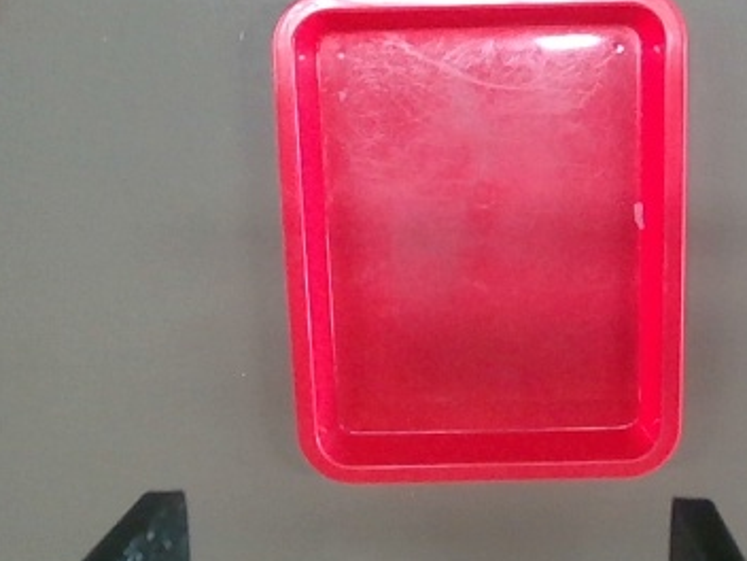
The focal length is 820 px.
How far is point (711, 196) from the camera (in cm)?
57.0
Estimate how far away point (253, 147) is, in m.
0.565
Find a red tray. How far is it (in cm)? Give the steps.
Location: (482, 139)
Opposite edges: (287, 238), (681, 229)
Size in the image = √((681 − 287)² + (238 − 229)²) = 394 px
Physical size ≈ 26.4 cm
Depth = focal length × physical size / size in the image = 820 × 26.4 / 394 = 54.9 cm
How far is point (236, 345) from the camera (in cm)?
58.7
